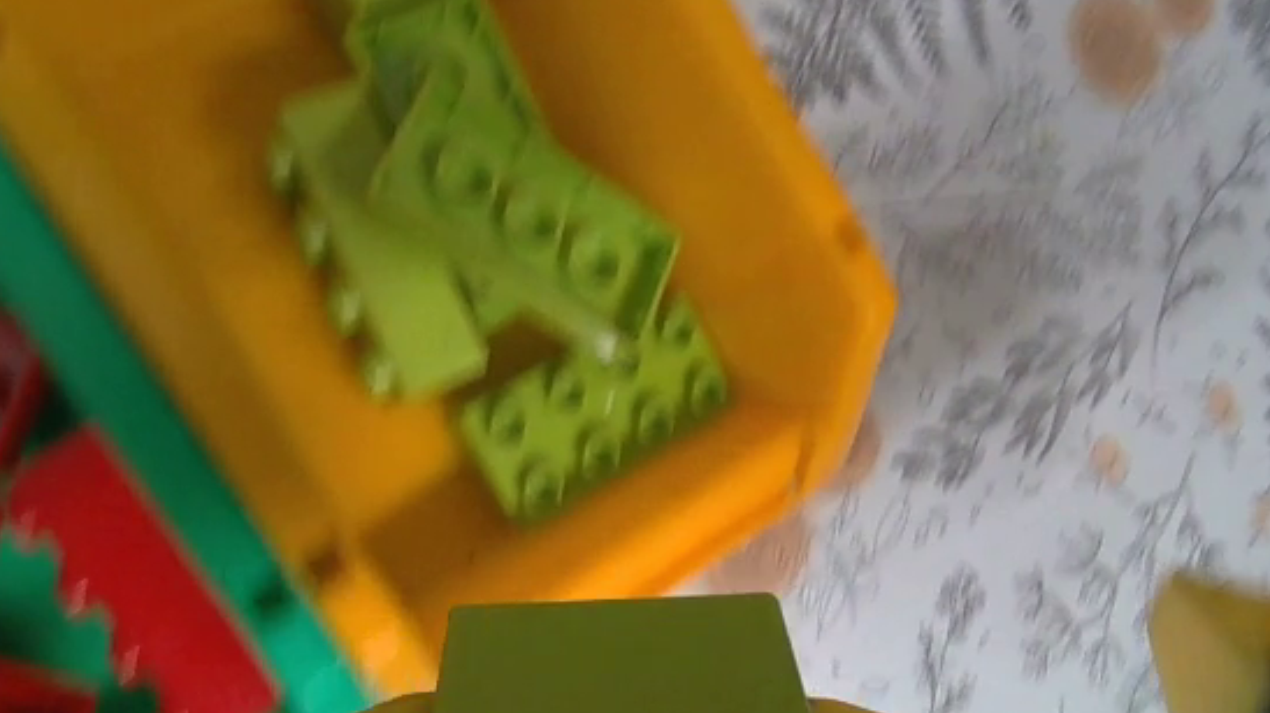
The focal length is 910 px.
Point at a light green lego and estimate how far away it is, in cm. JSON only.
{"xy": [579, 419], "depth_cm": 21.0}
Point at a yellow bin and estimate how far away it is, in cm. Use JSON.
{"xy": [114, 1], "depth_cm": 18.7}
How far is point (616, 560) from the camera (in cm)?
19.1
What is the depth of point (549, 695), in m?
0.078
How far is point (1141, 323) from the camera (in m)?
0.306
